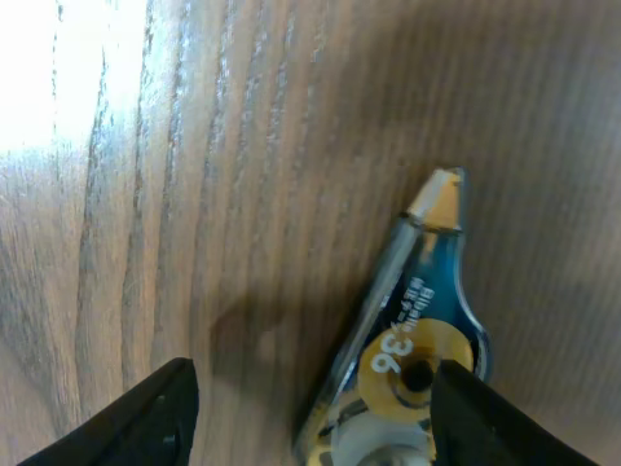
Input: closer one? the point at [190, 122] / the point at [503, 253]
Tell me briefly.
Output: The point at [190, 122] is closest.
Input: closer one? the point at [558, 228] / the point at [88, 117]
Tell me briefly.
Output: The point at [88, 117] is closest.
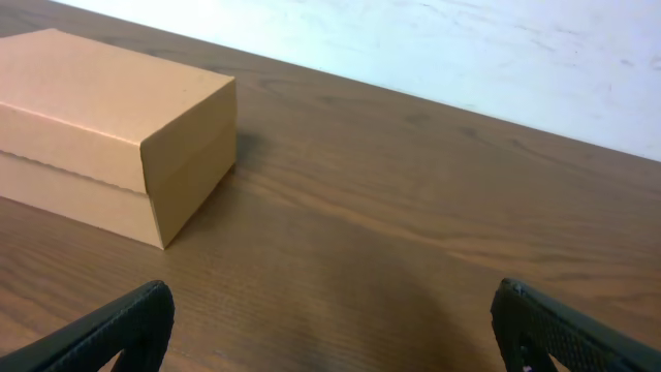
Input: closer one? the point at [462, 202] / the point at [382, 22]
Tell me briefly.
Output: The point at [462, 202] is closest.
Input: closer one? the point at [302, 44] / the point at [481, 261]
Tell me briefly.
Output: The point at [481, 261] is closest.
